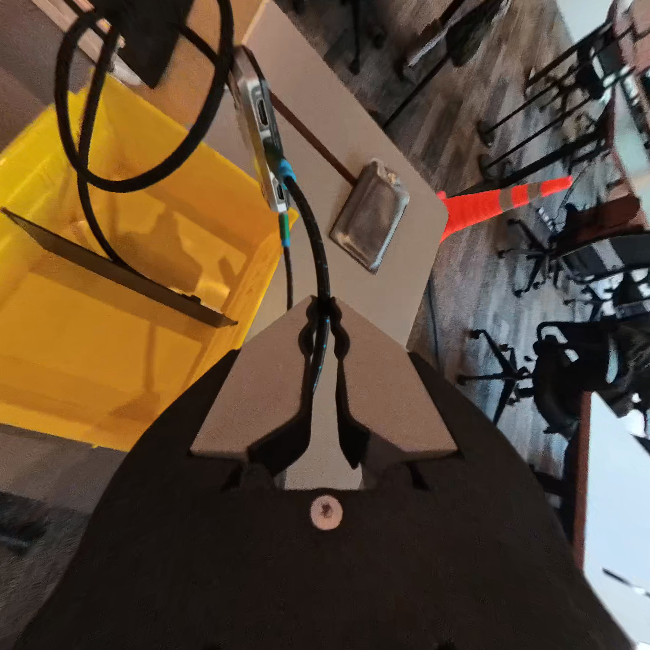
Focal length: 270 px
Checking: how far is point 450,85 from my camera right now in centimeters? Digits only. 222.5
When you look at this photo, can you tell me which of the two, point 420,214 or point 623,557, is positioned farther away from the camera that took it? point 623,557
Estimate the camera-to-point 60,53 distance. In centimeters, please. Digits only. 20.3
